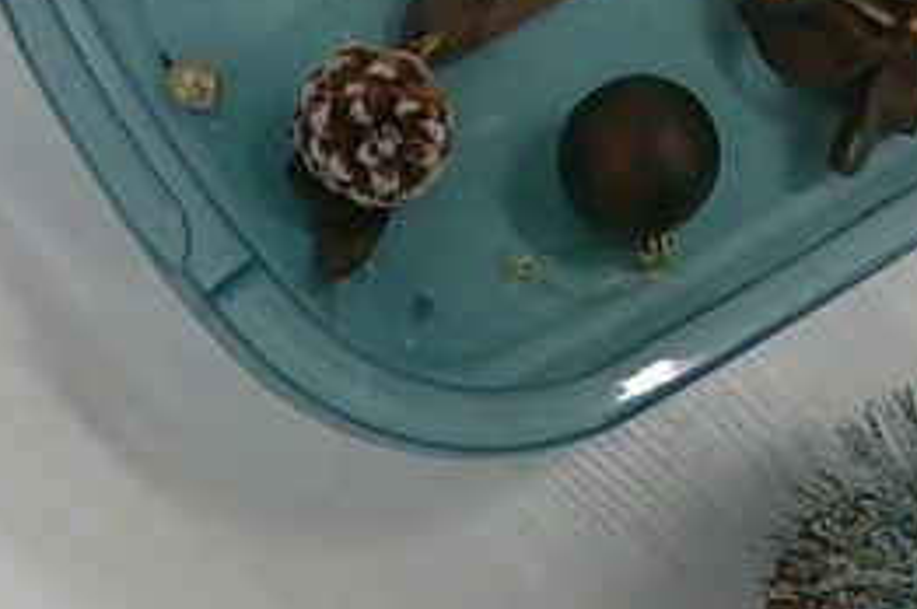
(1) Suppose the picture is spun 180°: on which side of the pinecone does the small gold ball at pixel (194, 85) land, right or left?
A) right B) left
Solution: A) right
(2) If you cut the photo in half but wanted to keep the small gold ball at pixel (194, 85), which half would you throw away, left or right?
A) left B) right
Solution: B) right
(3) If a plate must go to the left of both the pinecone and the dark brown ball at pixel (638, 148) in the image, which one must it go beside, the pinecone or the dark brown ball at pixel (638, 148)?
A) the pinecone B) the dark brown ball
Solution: A) the pinecone
